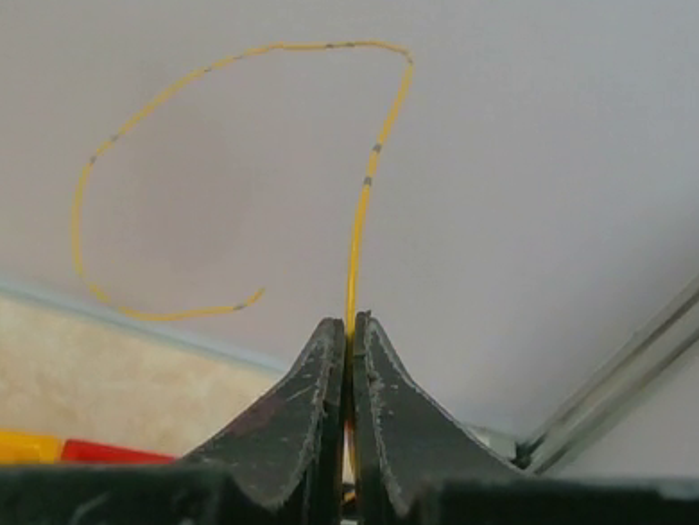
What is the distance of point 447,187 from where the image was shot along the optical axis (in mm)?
477

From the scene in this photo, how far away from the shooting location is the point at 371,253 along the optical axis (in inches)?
20.86

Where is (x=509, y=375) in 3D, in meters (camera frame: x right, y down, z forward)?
(0.142, 0.099, 0.618)

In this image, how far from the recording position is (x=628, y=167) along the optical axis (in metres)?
0.45

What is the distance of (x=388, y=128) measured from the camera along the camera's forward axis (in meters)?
0.45

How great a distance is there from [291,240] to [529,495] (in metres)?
0.50

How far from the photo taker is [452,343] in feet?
1.95

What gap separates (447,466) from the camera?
0.08 meters

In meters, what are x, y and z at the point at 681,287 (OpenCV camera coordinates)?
(0.250, 0.019, 0.518)

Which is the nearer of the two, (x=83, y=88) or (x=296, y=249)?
(x=83, y=88)

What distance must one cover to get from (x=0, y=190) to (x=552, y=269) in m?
0.41

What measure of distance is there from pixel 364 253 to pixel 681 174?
0.743 feet

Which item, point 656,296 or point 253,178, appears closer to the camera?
point 253,178

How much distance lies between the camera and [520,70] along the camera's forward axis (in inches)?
16.07

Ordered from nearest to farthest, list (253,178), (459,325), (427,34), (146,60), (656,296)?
(427,34) → (146,60) → (253,178) → (656,296) → (459,325)

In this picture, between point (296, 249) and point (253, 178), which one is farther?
point (296, 249)

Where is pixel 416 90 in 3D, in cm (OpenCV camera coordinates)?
(4.1, -10.5, 42.6)

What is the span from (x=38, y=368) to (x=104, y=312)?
73mm

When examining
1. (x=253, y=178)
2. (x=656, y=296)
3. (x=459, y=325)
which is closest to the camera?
(x=253, y=178)

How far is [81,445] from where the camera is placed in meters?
0.45

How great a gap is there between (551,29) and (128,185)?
30.7cm

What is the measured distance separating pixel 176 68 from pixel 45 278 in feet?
0.83

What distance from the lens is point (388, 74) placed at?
1.378 ft
